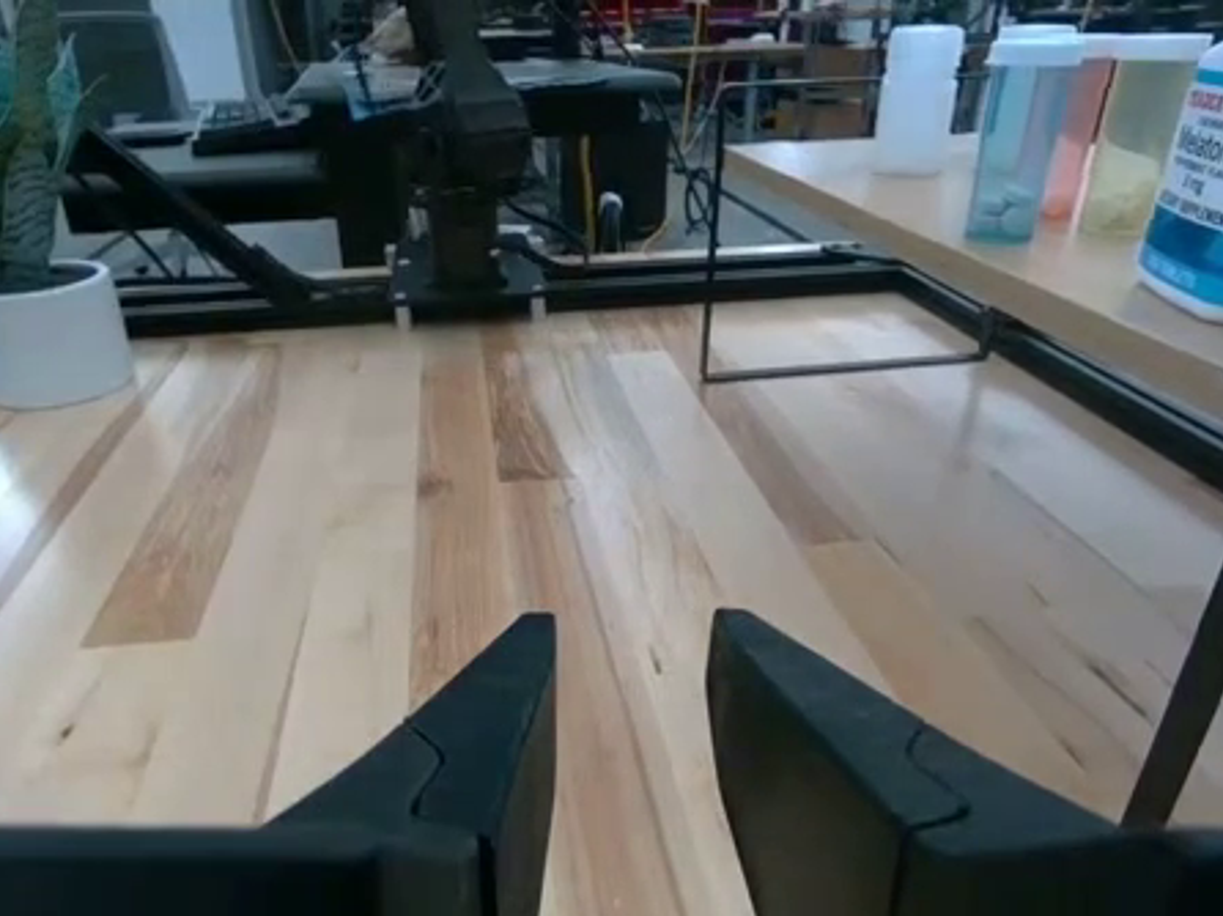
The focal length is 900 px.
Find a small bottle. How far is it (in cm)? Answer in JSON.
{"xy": [1029, 64], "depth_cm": 28.2}
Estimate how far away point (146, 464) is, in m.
0.512
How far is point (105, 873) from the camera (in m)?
0.036
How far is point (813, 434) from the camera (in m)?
0.516
